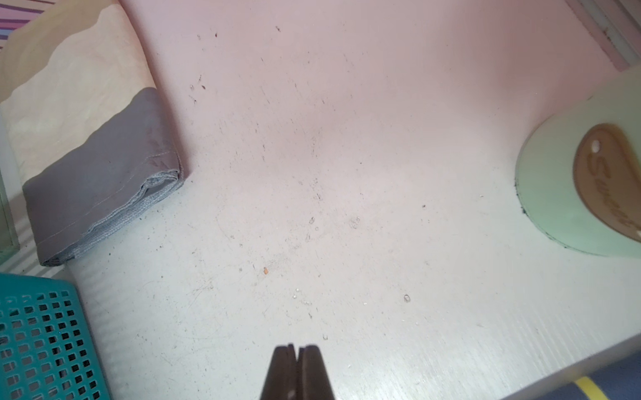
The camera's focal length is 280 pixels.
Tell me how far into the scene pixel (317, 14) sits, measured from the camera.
0.281 m
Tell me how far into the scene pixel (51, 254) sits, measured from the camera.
0.296 m
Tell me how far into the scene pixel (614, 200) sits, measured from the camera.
0.141 m
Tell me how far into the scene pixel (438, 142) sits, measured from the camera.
0.247 m
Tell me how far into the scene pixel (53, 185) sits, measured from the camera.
0.306 m
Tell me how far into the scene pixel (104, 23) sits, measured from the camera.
0.316 m
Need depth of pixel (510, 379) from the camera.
0.220 m
